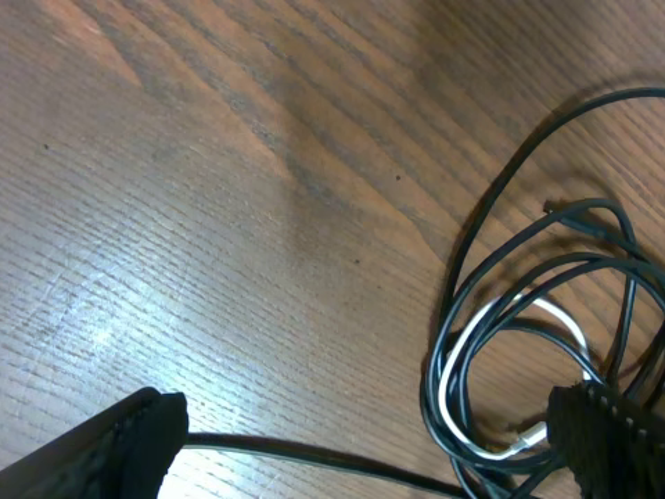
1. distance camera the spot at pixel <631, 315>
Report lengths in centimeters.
23.0 centimeters
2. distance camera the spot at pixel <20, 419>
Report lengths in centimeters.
20.4 centimeters
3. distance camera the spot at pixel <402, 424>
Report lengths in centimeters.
22.7 centimeters
